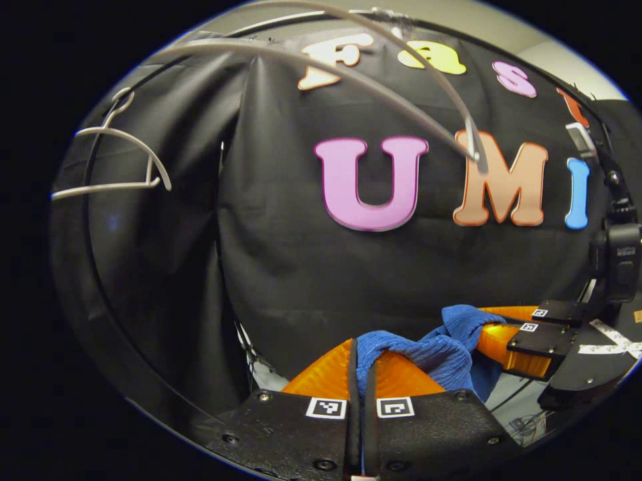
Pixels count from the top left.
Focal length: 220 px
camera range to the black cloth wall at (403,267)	53.4 cm
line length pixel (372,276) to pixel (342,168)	34.7 cm
